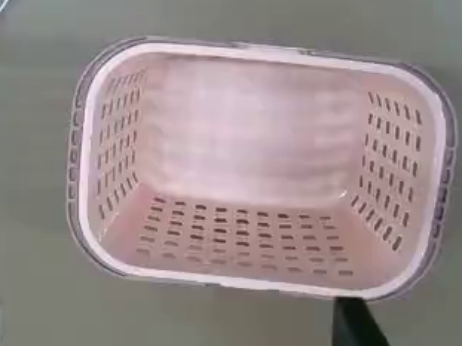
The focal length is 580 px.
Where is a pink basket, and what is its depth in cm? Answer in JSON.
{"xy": [236, 165], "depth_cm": 62.9}
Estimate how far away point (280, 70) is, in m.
0.606
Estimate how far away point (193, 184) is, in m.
0.634
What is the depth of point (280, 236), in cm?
56.4
